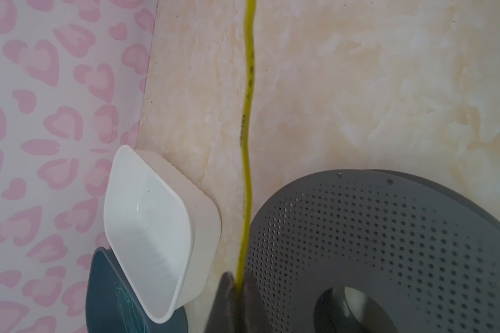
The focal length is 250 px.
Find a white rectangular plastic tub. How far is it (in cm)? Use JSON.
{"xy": [162, 219], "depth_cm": 43.8}
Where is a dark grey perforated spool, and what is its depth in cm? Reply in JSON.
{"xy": [380, 232], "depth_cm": 15.2}
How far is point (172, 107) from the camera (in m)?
0.442
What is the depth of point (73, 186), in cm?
49.6
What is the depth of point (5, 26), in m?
0.389
